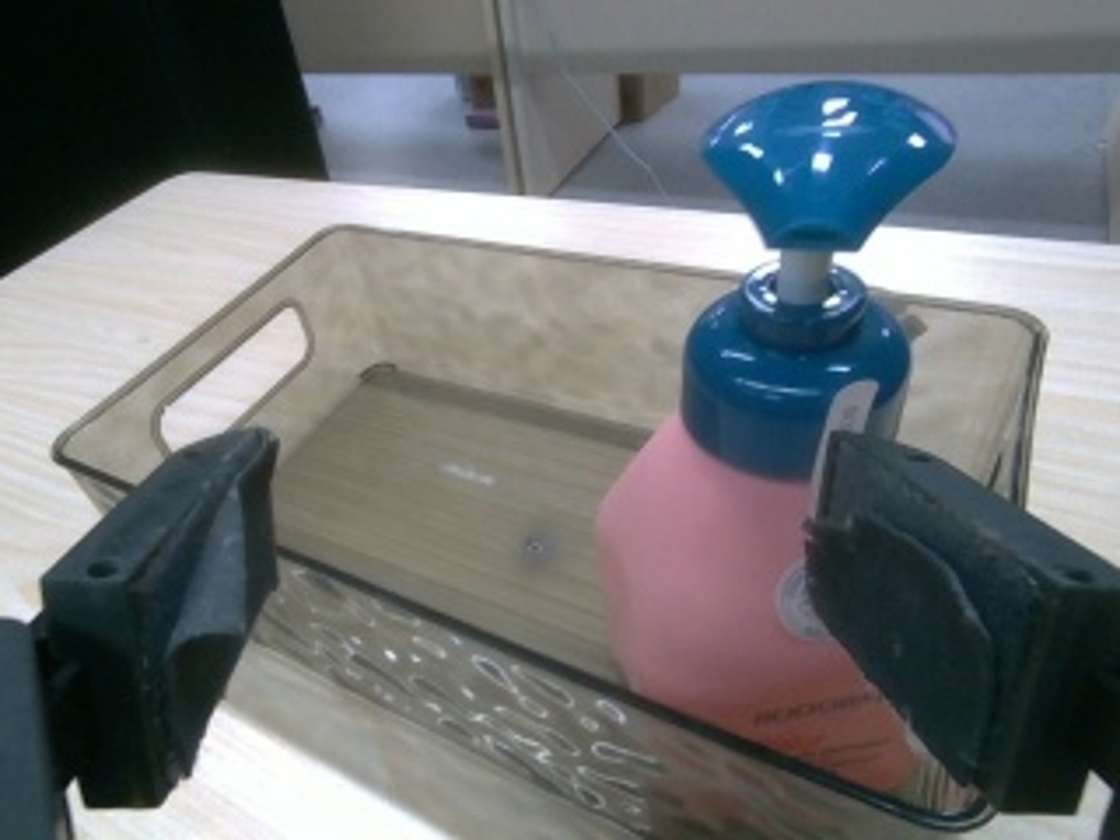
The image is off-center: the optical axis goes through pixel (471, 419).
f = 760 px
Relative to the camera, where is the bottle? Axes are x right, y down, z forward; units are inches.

(1.9, 1.8, 5.7)

